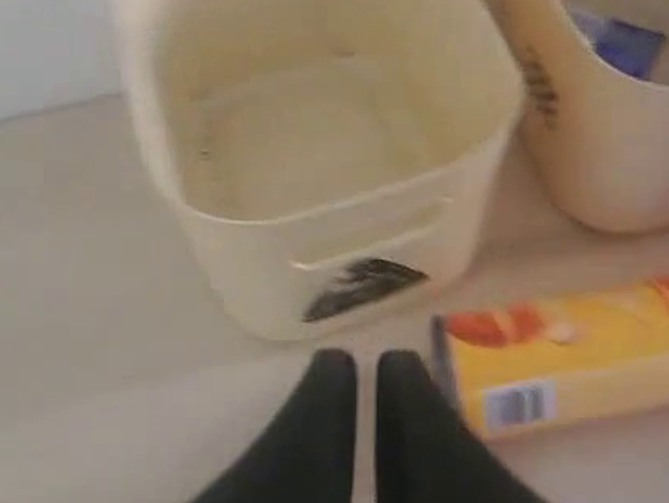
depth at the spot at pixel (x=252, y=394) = 466 millimetres
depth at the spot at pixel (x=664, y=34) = 590 millimetres
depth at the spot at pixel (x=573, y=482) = 419 millimetres
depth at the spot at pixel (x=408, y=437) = 89 millimetres
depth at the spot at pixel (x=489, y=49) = 416 millimetres
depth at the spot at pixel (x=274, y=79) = 615 millimetres
